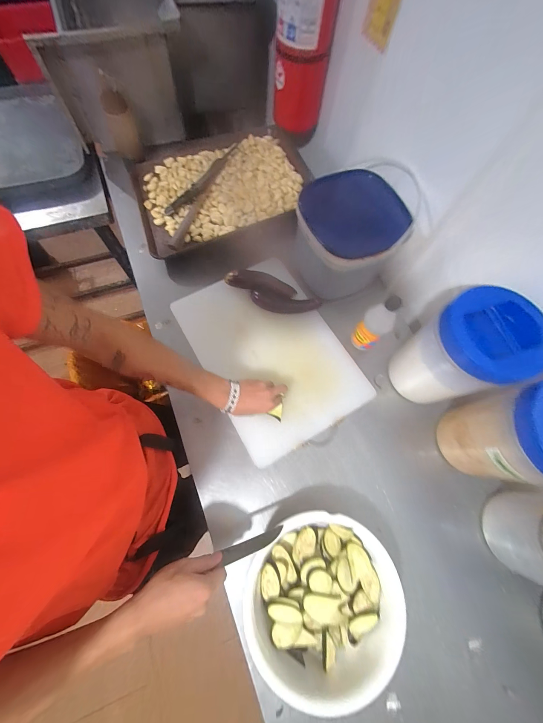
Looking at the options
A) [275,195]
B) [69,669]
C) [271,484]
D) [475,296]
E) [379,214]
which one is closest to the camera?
[69,669]

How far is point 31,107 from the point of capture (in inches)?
33.18

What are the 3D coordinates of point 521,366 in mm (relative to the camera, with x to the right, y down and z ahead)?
(376, 8, 405)

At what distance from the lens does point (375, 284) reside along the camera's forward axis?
0.713 meters

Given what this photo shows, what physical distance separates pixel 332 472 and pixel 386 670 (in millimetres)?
286

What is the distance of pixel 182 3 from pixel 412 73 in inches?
24.27

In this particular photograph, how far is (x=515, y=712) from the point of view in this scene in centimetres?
44.1

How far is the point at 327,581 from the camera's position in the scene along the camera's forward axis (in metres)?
0.436

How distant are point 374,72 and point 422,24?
0.379 ft

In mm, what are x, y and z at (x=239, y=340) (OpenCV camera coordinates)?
(-76, -49, 637)

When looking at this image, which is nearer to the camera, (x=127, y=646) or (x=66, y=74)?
(x=127, y=646)

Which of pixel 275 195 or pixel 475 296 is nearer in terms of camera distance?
pixel 475 296

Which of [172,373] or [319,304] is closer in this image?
[172,373]

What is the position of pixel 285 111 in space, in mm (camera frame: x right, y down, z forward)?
(44, -785, 854)

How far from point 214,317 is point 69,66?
0.646 metres

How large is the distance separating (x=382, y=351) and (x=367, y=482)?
1.094 ft

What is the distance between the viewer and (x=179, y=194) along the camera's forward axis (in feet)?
2.332

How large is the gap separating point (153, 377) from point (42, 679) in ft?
1.118

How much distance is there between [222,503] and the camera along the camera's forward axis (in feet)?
1.714

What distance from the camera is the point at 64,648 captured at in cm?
27.9

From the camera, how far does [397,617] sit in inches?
16.61

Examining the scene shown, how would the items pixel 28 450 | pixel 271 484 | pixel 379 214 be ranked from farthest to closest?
pixel 379 214, pixel 271 484, pixel 28 450

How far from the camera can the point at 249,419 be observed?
56.0 centimetres
